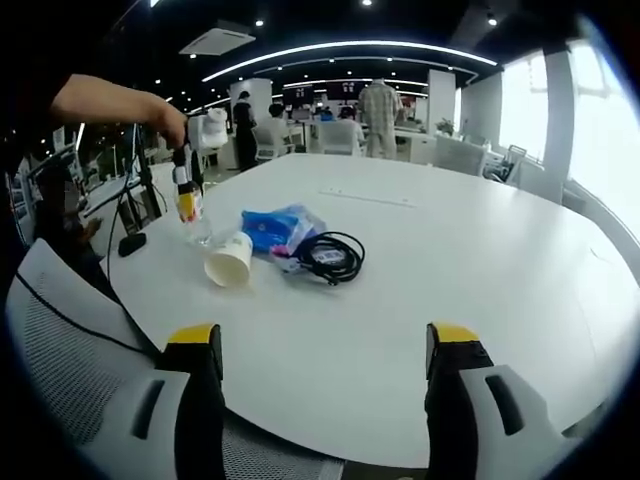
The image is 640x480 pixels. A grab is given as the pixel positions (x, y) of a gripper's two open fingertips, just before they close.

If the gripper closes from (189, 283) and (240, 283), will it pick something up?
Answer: No

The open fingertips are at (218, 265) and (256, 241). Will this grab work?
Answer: No

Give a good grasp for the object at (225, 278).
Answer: [[203, 269], [253, 268]]

